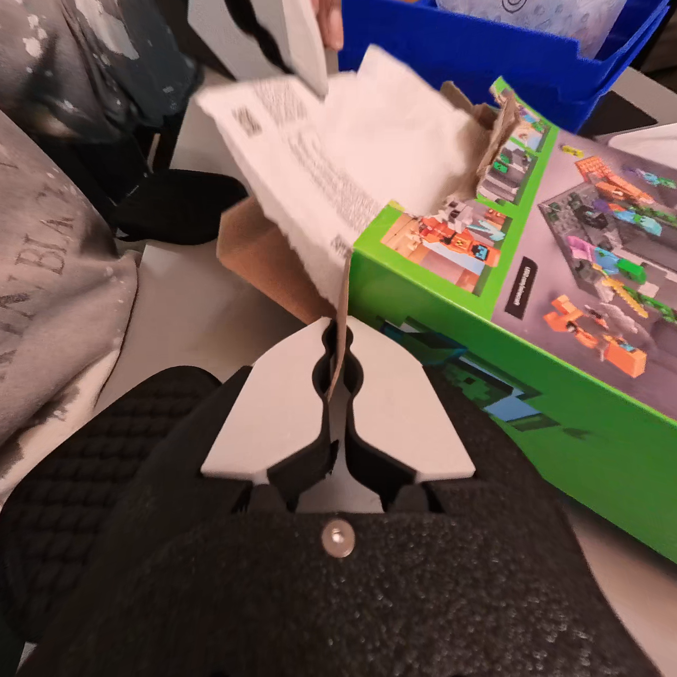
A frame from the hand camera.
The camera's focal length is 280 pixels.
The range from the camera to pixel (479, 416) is 7.8 centimeters.
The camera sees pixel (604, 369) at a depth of 9.9 centimeters.
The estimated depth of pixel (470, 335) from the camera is 11.3 centimeters.
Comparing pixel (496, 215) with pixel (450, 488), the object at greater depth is pixel (496, 215).
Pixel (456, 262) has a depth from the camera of 11.4 centimeters.
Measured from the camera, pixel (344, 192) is 14.4 centimeters away.
